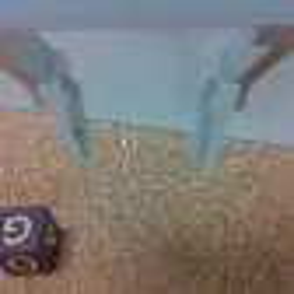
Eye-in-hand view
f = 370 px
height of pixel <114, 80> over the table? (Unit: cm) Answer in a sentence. It's 4.5 centimetres up.
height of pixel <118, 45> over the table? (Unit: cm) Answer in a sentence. Its height is 8.0 centimetres.
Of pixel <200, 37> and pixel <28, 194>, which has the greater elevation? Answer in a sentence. It's pixel <200, 37>.
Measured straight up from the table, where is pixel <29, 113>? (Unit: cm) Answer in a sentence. It's 0.0 centimetres up.
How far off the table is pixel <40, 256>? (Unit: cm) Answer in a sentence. Its height is 2.4 centimetres.
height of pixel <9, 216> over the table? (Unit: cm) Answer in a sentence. Its height is 3.5 centimetres.
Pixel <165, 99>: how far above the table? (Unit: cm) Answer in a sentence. Its height is 3.1 centimetres.
